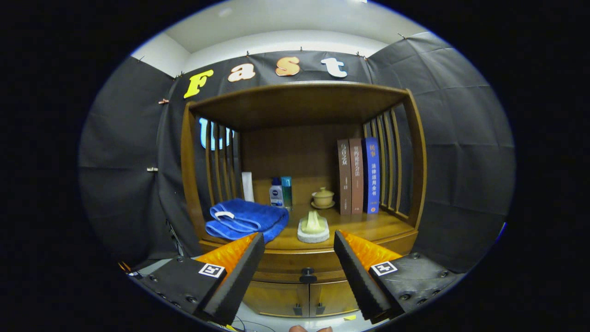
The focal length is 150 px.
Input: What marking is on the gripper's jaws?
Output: black-and-white square tags
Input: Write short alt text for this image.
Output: Fisheye view of a gripper facing a wooden cabinet that holds books, a blue cloth and a few small items.
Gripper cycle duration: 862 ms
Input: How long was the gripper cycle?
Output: 862 ms
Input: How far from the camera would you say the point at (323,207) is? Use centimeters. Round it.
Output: 50 centimetres
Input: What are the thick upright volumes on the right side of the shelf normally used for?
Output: They're books, so they're for reading or looking things up.
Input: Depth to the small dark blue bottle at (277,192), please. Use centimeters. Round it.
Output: 57 centimetres
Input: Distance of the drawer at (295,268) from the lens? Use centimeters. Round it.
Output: 25 centimetres
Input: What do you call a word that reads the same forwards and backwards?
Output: a palindrome
